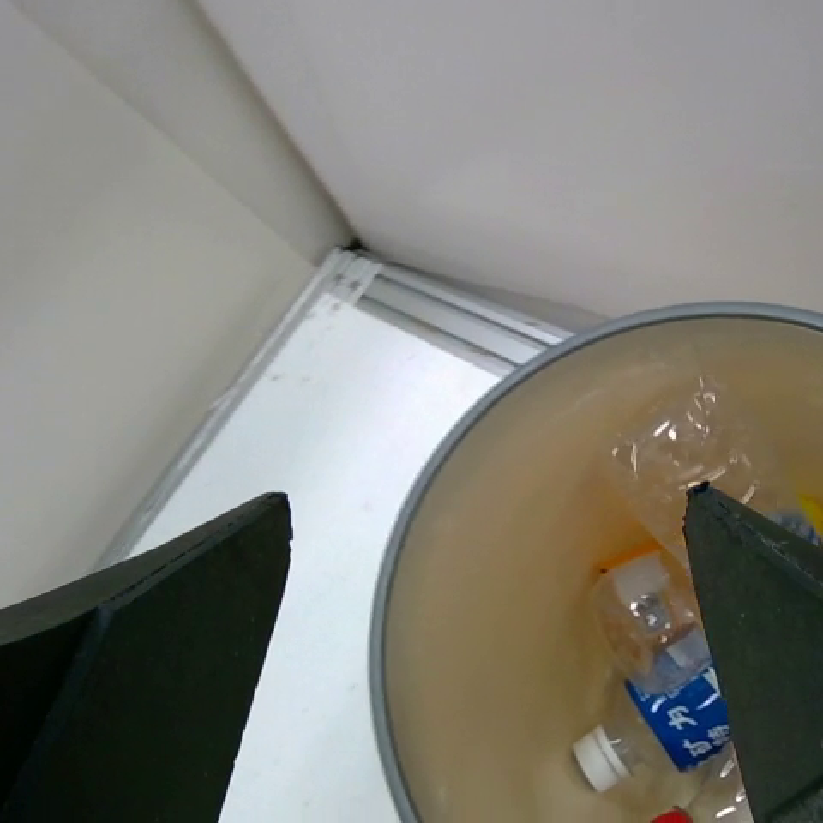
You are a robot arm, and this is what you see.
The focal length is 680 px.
* **the plastic bottle at (676, 729) offset from gripper (L/R):** right: 0.089 meters
* **TCP to the plastic bottle at (676, 729) along tool axis:** 0.016 meters
* **measured fingertip distance to the bin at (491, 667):** 0.191 meters
